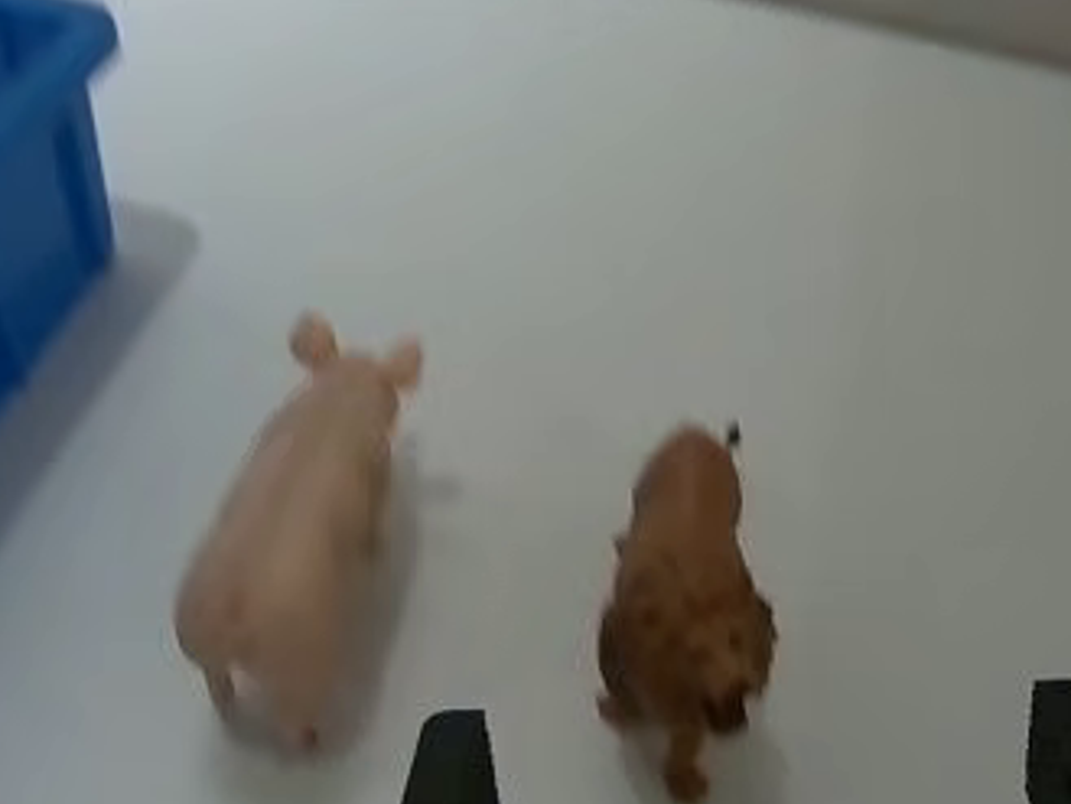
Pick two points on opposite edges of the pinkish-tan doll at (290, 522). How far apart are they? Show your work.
Actual size ≈ 8.8 cm
Opposite edges: (249, 725), (331, 327)
Size in the image = sqrt((331 - 249)^2 + (725 - 327)^2) = 406 px
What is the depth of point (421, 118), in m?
0.429
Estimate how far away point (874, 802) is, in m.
0.276
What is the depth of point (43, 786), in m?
0.250
